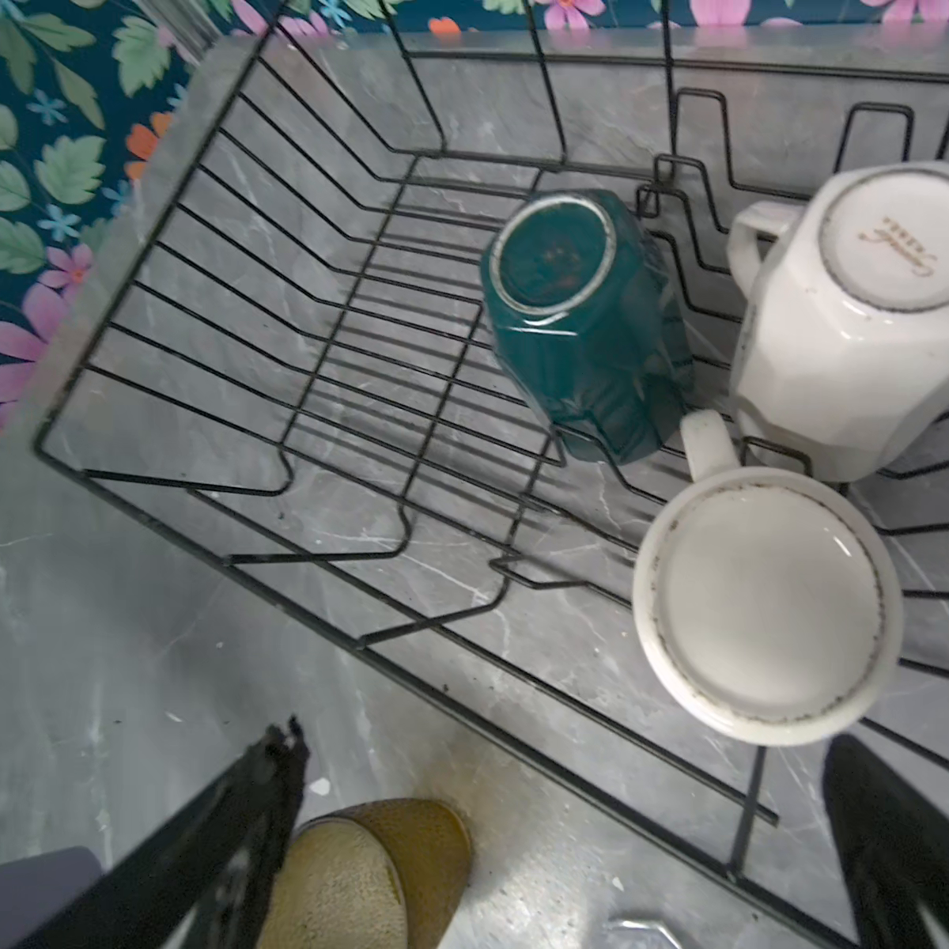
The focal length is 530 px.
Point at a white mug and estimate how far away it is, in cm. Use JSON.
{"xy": [768, 595], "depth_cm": 16.9}
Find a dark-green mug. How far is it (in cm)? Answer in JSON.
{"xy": [589, 330], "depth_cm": 18.4}
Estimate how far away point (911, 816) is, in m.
0.073
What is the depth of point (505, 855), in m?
0.273
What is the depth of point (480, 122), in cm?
42.1
